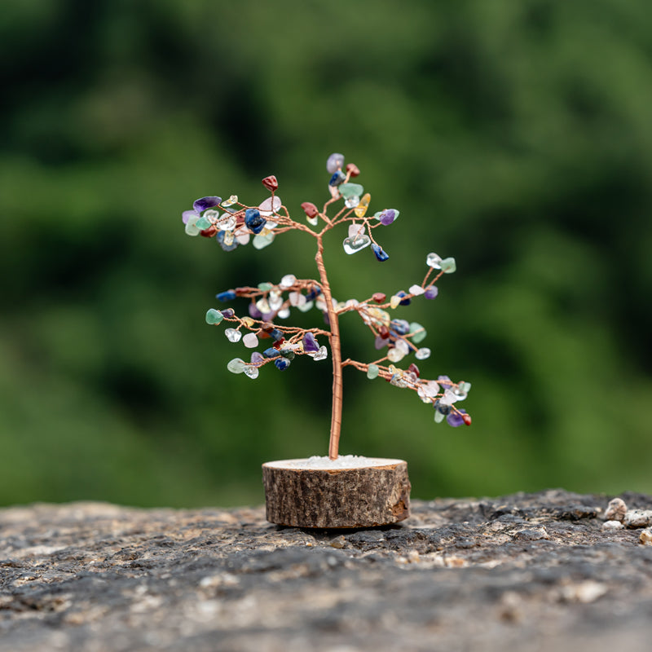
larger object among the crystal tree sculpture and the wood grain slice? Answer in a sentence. Comparing the real dimensions of the crystal tree sculpture and the wood grain slice, the bigger is the crystal tree sculpture.
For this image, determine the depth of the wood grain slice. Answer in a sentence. From the viewpoint of this photo, the wood grain slice is 15.7 inches away.
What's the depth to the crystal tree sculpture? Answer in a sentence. The estimated depth of the crystal tree sculpture from the camera is 17.7 inches.
